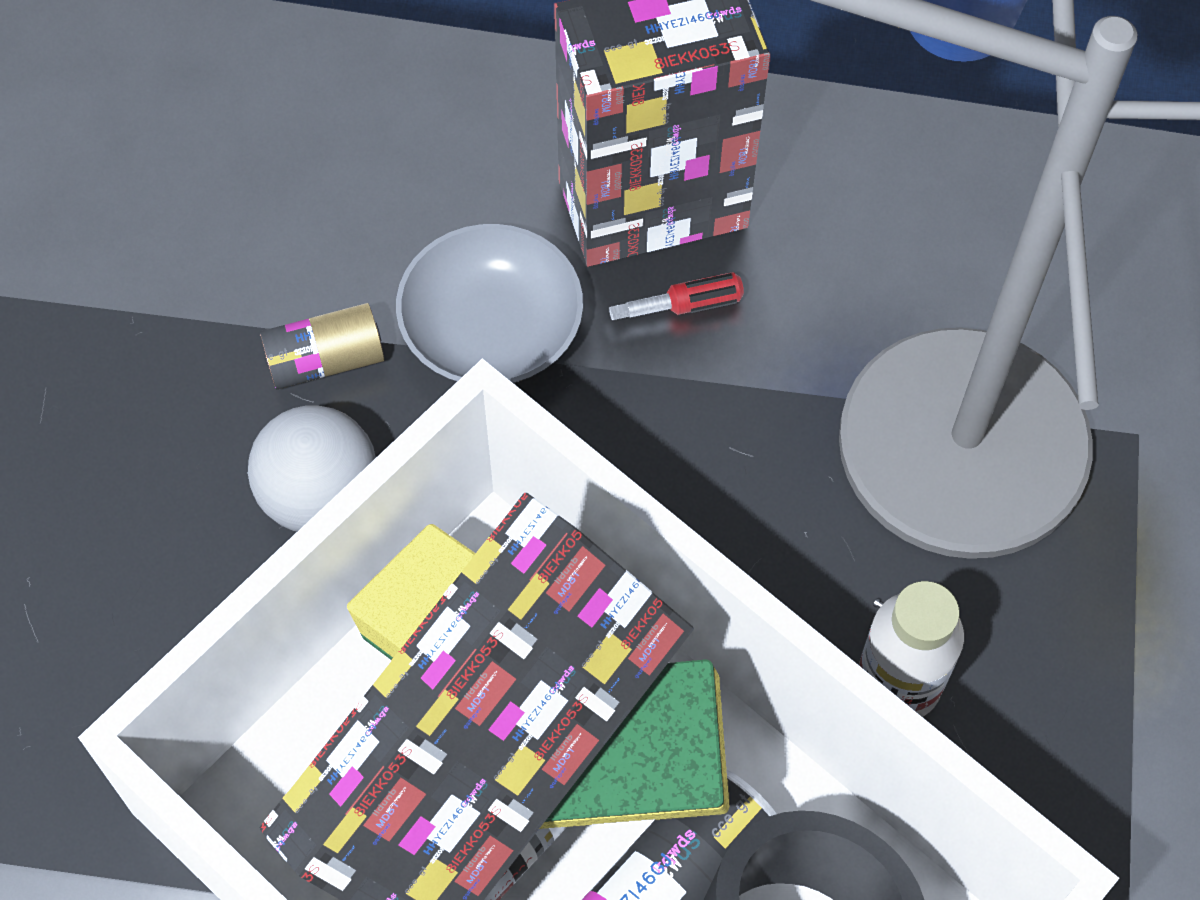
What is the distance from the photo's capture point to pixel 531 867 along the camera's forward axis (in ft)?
3.282

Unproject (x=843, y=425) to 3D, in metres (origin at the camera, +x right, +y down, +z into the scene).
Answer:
(0.131, -0.013, 1.098)

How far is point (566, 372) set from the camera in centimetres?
112.6

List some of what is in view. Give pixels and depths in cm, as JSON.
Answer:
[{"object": "box", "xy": [479, 719], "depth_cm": 84.5}, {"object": "ball", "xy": [306, 462], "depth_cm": 102.9}]

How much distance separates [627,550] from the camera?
3.285 feet

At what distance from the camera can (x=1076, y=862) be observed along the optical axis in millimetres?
884

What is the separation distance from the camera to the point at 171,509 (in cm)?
108.8

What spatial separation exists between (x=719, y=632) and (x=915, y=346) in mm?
226

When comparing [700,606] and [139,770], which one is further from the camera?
[700,606]

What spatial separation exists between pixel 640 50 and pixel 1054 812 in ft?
1.424

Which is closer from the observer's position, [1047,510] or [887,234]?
[1047,510]

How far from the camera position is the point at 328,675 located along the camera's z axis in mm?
1044

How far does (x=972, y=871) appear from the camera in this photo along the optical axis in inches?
38.26

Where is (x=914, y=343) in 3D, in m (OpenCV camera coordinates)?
(0.173, -0.058, 1.119)

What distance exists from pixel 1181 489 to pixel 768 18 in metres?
1.166

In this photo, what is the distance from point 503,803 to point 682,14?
0.416 metres

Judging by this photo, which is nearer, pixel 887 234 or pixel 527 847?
pixel 527 847

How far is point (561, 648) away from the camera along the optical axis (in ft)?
2.809
